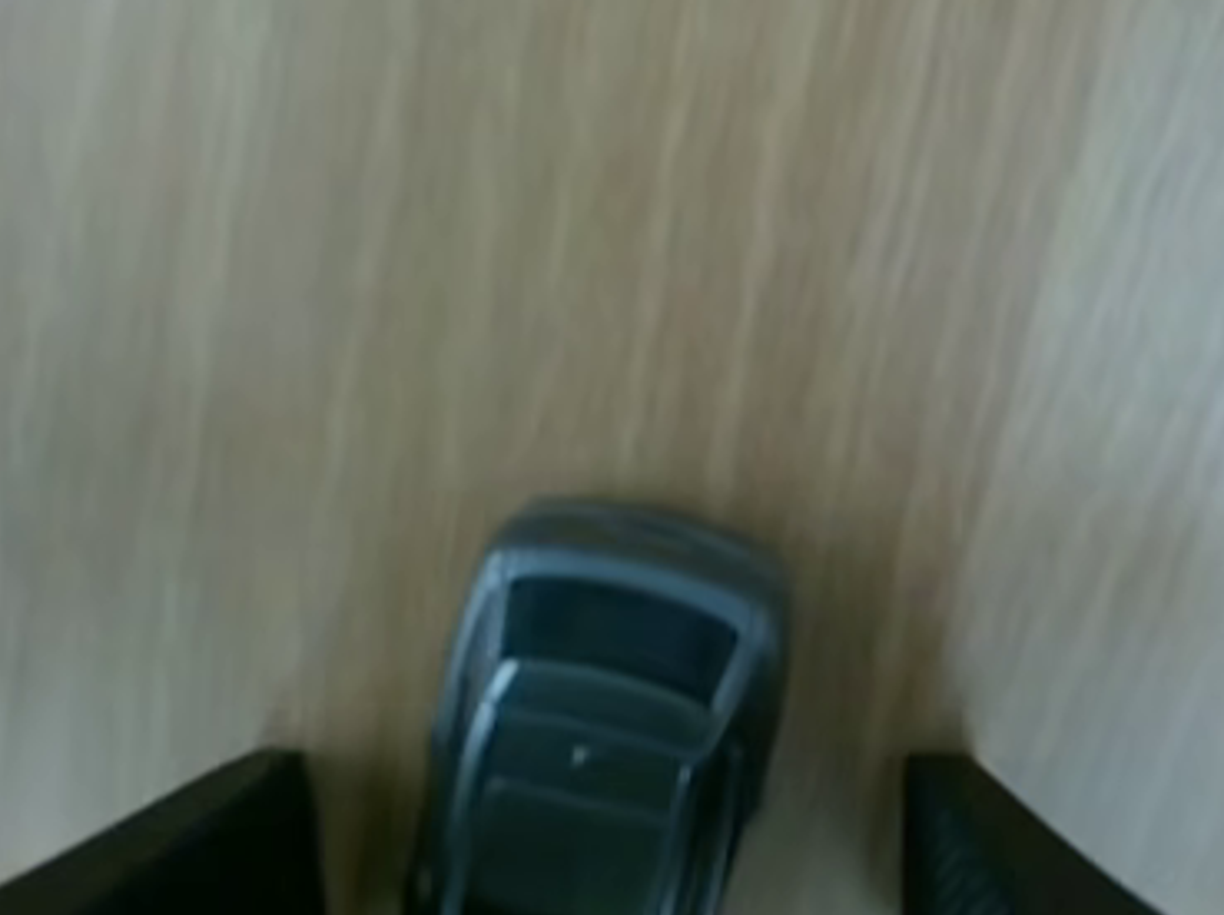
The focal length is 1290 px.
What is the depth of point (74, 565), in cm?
10.1
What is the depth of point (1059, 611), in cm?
10.2
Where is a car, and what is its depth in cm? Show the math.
Pixel: (605, 721)
Edge pixels: (421, 835), (717, 905)
Size in pixels = √((717 - 421)² + (905 - 835)²) = 304 px
Actual size ≈ 2.4 cm
Depth = focal length · actual size / size in pixels = 1290 · 2.4 / 304 = 10.2 cm
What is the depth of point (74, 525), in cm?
10.0
